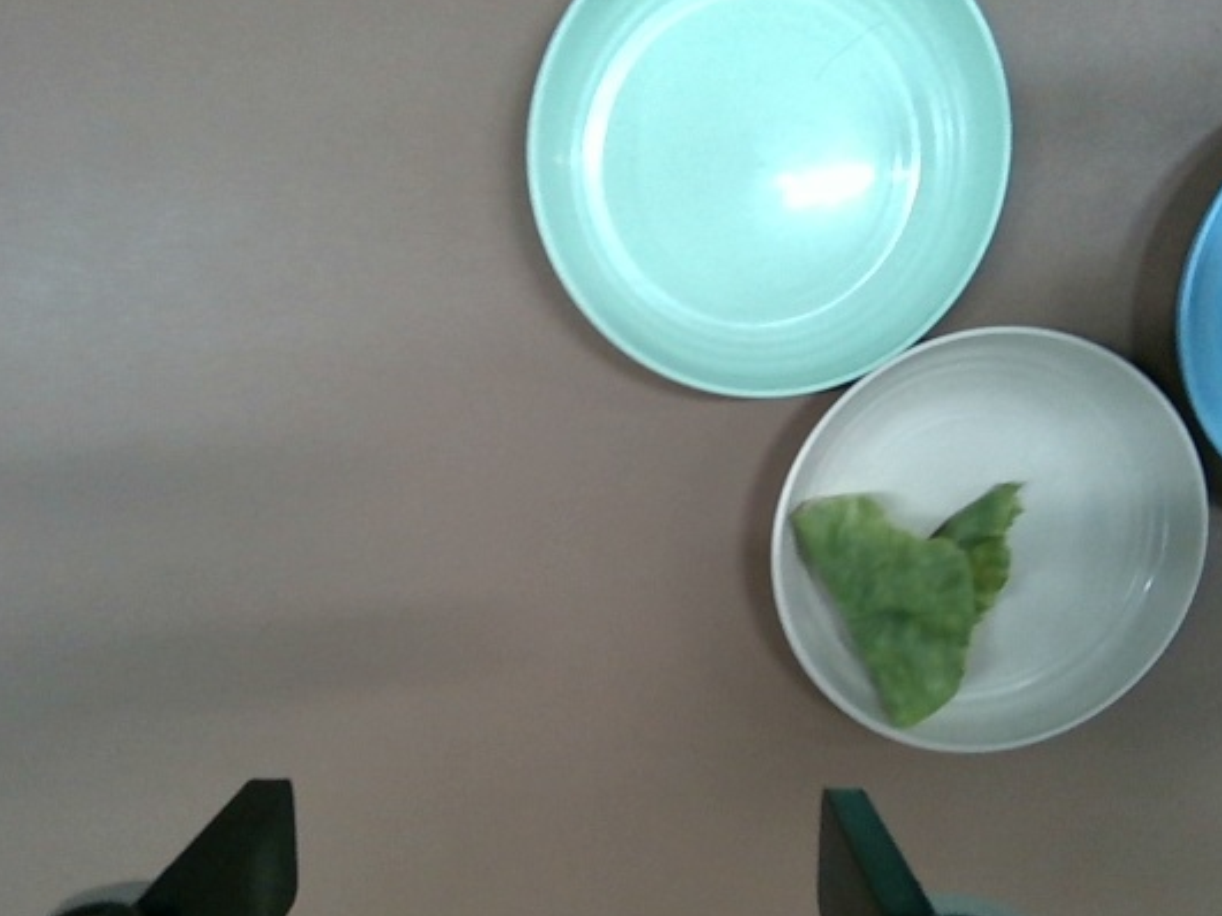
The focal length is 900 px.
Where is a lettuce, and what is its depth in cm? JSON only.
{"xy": [912, 594], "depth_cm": 39.5}
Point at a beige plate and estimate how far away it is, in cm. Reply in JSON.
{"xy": [1114, 507], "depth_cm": 41.4}
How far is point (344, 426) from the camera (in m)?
0.41
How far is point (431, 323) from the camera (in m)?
0.40
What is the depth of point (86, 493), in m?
0.41
